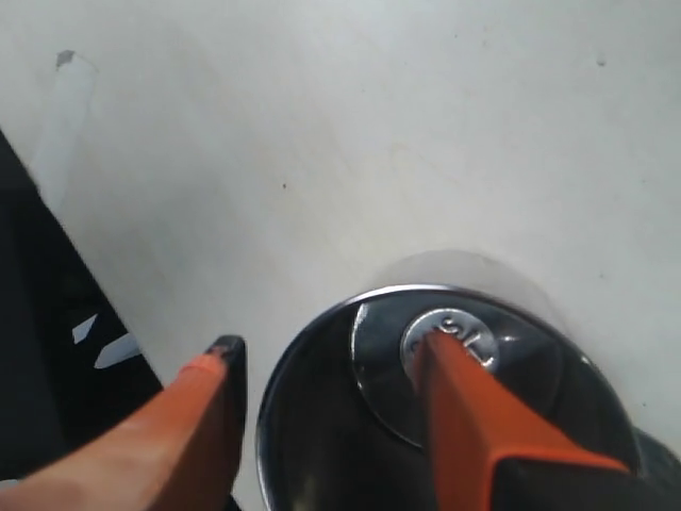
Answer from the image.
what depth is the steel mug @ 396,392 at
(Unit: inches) 7.7 inches.
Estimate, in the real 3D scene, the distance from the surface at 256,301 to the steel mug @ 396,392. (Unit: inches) 2.5 inches.
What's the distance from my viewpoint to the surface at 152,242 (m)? 0.220 metres.
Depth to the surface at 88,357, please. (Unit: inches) 13.2 inches.
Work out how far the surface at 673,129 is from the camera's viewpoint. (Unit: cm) 16.3 centimetres.
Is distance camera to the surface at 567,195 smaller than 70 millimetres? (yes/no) No.
